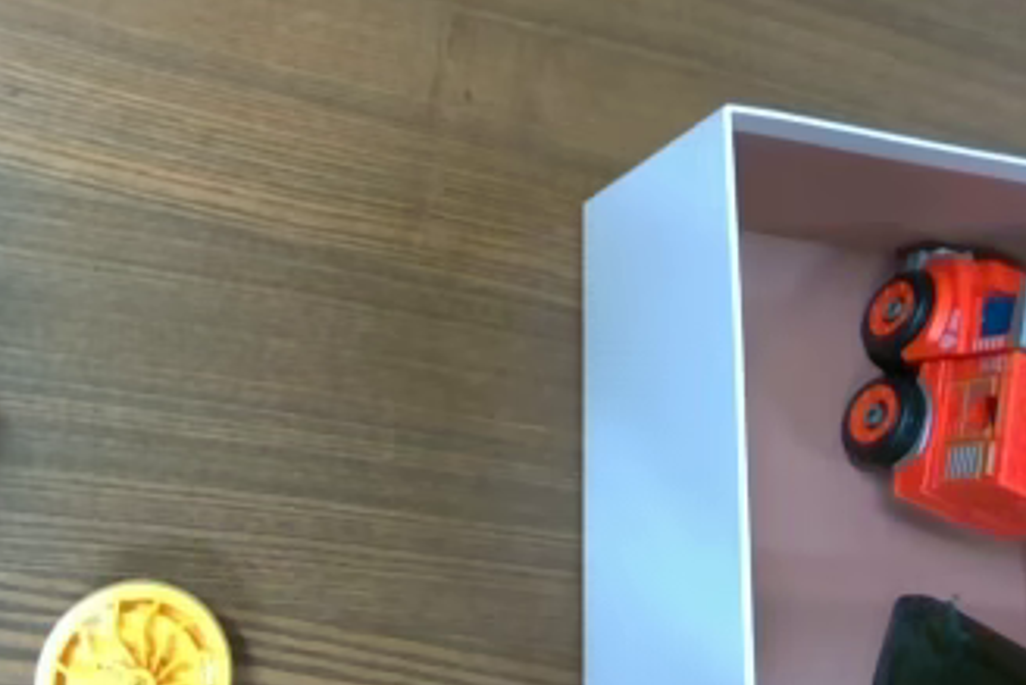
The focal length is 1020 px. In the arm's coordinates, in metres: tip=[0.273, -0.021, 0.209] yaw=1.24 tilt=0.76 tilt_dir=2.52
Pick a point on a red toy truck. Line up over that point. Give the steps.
Red toy truck: at (990, 411)
Where the gripper would land: (192, 589)
Gap right in the picture ≈ 0.255 m
Gap up in the picture ≈ 0.058 m
Picture right, in the arm's axes = (cos(yaw), sin(yaw)) = (cos(1.24), sin(1.24)) = (0.325, 0.946)
Picture up, in the arm's axes = (-sin(yaw), cos(yaw)) = (-0.946, 0.325)
Move = gap right · picture right + gap up · picture up = 0.255 · (0.325, 0.946) + 0.058 · (-0.946, 0.325) = (0.028, 0.260) m
Target = tip + move = (0.273, -0.021) + (0.028, 0.260) = (0.301, 0.239) m
Length of the move = √(0.028² + 0.260²) = 0.262 m
Lined up already (within 0.02 m)? 0.262 ≥ 0.02, so no
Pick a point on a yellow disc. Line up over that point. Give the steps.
Yellow disc: at (132, 677)
Where the gripper would land: (192, 589)
Gap right in the picture ≈ -0.016 m
Gap up in the picture ≈ -0.022 m
Picture right, in the arm's axes = (cos(yaw), sin(yaw)) = (cos(1.24), sin(1.24)) = (0.325, 0.946)
Picture up, in the arm's axes = (-sin(yaw), cos(yaw)) = (-0.946, 0.325)
Move = gap right · picture right + gap up · picture up = -0.016 · (0.325, 0.946) + (-0.022) · (-0.946, 0.325) = (0.016, -0.022) m
Target = tip + move = (0.273, -0.021) + (0.016, -0.022) = (0.289, -0.043) m
Length of the move = √(0.016² + (-0.022)²) = 0.027 m
Lined up already (within 0.02 m)? 0.027 ≥ 0.02, so no
